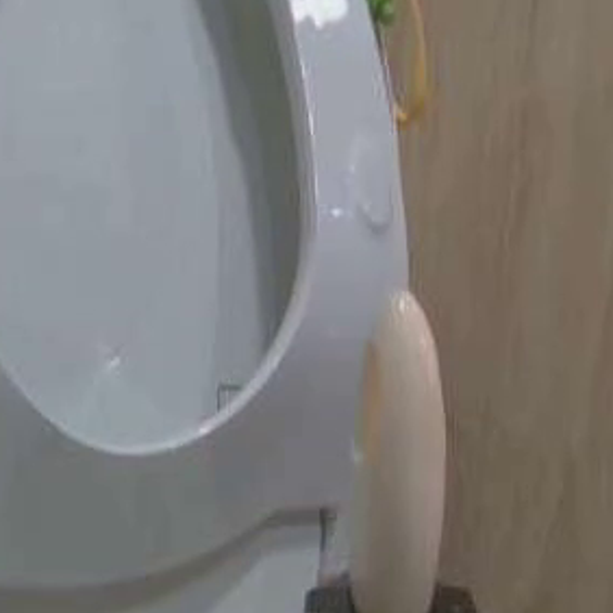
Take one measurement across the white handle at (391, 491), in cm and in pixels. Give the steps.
True span ≈ 2.2 cm
Edge pixels: (356, 489), (445, 494)
Span in the image = √((445 - 356)² + (494 - 489)²) = 89 px
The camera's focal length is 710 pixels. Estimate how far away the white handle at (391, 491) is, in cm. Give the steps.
Distance from the camera = focal length · true span / span in the image = 710 · 2.2 / 89 = 17.6 cm
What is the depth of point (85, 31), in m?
0.40
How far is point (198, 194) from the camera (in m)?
0.45
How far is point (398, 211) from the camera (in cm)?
46.9
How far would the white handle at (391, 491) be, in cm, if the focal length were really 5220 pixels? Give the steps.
Distance from the camera = focal length · true span / span in the image = 5220 · 2.2 / 89 = 129.0 cm
